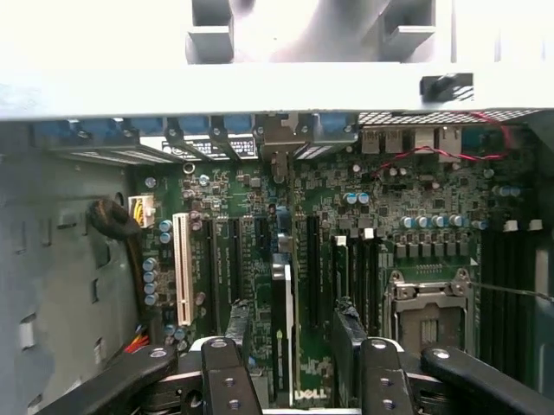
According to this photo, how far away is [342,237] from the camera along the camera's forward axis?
255 mm

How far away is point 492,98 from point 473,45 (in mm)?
218

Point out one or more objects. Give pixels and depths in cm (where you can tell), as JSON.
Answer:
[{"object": "gpu", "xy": [284, 333]}, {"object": "motherboard", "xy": [407, 199], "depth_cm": 27.3}, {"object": "empty CPU socket", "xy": [430, 302], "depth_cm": 27.4}]

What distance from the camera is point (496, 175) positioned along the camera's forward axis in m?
0.28

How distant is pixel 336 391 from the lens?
11.08 inches

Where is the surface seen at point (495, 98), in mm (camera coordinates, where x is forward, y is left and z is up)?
(121, -79, 40)

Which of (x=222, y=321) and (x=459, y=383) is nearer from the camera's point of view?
(x=459, y=383)

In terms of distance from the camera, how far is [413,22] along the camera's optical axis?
25.8cm

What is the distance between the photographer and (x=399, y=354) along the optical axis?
99 millimetres

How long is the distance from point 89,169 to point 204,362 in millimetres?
163

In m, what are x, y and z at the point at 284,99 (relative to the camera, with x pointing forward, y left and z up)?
(0.118, -0.003, 0.039)

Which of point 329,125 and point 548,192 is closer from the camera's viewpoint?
point 329,125

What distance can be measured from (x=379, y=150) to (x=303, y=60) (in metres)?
0.10

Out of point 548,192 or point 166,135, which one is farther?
point 548,192

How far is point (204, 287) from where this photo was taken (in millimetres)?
271

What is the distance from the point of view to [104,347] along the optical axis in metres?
0.22

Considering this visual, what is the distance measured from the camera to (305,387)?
28.1cm

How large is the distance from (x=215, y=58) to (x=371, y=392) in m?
0.27
